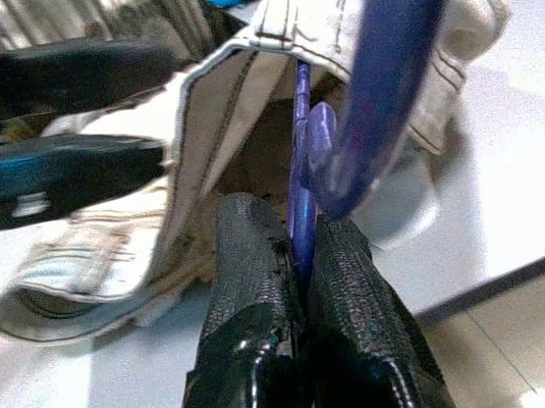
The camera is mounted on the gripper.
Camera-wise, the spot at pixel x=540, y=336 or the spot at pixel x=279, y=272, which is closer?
the spot at pixel x=279, y=272
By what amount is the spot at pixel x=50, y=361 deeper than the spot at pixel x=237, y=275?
approximately 21.8 centimetres
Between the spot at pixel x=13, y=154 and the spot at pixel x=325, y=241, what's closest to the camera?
the spot at pixel x=325, y=241
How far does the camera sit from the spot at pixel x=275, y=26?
approximately 10.9 centimetres
